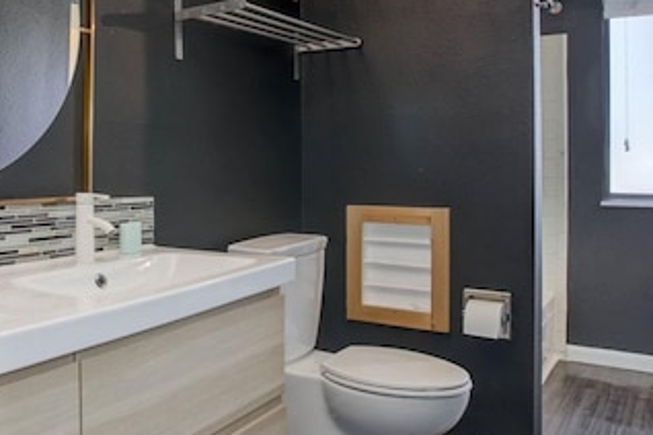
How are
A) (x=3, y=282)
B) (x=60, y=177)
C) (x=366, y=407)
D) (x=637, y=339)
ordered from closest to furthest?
(x=3, y=282)
(x=60, y=177)
(x=366, y=407)
(x=637, y=339)

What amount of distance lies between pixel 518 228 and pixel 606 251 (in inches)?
65.2

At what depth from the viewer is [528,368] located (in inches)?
98.7

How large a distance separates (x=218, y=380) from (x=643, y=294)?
3.04 metres

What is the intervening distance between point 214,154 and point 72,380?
1248 mm

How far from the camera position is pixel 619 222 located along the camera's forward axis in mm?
3859

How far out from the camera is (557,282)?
3.95m

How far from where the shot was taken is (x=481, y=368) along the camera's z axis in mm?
2576

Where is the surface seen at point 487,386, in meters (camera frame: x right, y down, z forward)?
(0.57, 0.61, 2.57)

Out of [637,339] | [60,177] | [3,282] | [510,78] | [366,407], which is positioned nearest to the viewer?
[3,282]

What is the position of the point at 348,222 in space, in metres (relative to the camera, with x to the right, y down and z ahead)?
(0.08, 0.02, 2.75)

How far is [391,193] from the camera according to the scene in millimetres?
2680

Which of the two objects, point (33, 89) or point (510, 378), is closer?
point (33, 89)

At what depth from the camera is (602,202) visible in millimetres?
3884

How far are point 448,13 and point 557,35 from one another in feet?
5.24

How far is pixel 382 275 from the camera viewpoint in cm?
272

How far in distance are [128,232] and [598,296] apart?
9.87 ft

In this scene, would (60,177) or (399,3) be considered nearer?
(60,177)

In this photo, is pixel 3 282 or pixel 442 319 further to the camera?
pixel 442 319

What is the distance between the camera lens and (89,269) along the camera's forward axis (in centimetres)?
148

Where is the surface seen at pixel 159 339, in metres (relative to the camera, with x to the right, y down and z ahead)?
(-0.33, 0.24, 1.26)

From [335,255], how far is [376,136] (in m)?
0.52

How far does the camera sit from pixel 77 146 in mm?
1647
